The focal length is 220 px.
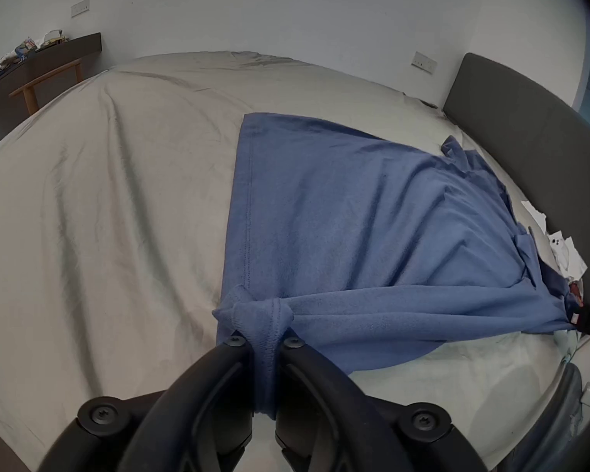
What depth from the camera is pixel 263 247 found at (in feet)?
0.581

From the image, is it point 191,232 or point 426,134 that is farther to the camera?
point 426,134

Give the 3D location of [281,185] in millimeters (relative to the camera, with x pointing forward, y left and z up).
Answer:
(231, 14, 55)

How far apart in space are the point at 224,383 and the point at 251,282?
0.097 m

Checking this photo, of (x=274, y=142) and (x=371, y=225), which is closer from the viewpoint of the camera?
(x=371, y=225)

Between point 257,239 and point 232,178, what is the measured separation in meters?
0.084

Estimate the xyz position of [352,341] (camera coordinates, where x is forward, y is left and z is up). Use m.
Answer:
(0.127, -0.038, -0.066)

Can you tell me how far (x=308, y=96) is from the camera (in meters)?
0.487

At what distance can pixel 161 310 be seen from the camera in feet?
0.412

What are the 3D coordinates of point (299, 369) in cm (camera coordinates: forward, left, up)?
(7.0, -0.3, -4.8)

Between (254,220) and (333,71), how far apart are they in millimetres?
1135

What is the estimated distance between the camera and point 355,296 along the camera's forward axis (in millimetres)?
143

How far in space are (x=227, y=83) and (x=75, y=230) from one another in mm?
509

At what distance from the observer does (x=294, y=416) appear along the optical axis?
0.227 feet

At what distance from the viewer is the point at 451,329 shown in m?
0.140

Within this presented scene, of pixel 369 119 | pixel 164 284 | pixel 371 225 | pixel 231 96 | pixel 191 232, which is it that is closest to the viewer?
pixel 164 284

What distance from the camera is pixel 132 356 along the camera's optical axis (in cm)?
10.0

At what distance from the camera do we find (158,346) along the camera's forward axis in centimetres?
11.1

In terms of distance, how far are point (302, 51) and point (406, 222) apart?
1209mm

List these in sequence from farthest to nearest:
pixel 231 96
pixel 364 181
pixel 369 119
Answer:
pixel 369 119 > pixel 231 96 > pixel 364 181

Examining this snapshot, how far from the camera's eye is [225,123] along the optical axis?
301 millimetres

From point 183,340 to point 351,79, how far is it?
1.192 metres

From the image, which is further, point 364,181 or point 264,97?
point 264,97
